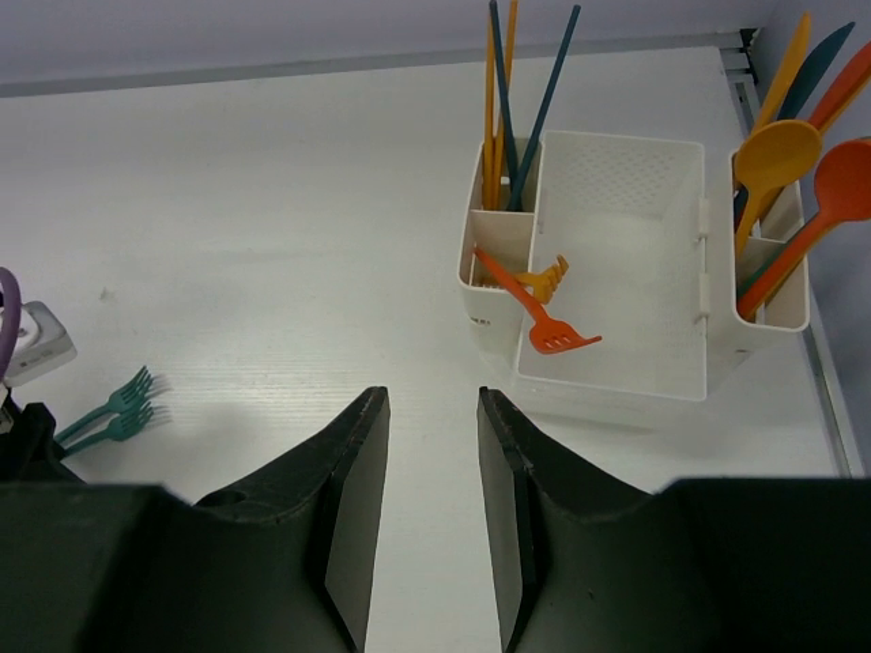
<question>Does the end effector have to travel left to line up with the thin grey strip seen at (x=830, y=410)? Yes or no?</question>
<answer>no</answer>
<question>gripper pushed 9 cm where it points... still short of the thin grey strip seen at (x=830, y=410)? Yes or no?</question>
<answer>yes</answer>
